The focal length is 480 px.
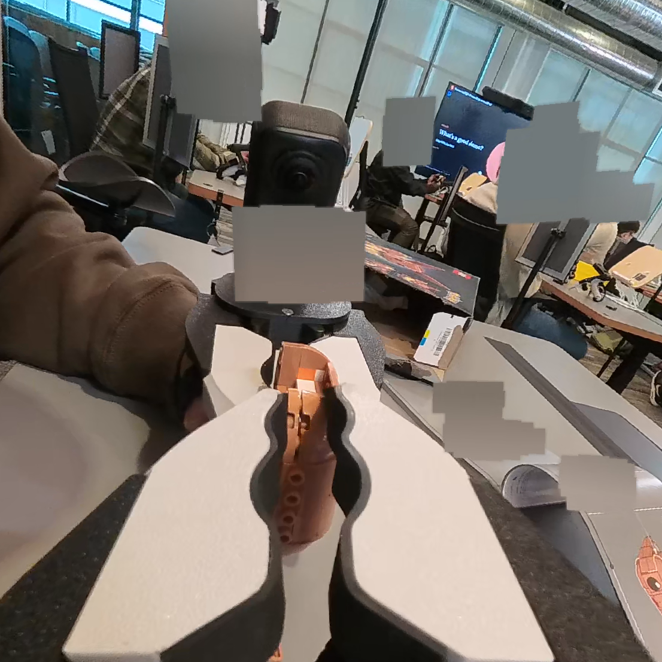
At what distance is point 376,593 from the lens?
0.066 m

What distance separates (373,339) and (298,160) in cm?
8.8

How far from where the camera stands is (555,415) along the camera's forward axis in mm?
591

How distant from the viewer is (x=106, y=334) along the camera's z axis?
32.4cm

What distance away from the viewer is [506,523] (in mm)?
81

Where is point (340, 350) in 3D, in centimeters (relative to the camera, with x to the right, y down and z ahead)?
(0.4, 1.2, 23.2)

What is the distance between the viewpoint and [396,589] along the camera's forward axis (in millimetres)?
67

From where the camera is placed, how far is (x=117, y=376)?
0.325 metres

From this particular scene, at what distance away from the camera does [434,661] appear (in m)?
0.057

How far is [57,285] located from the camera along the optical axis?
33.4 cm

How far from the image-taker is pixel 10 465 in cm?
24.6

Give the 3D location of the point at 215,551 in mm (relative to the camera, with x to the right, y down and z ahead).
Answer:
(-19, 36, 72)

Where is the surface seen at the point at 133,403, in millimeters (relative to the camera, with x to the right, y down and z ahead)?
(-141, 54, 336)
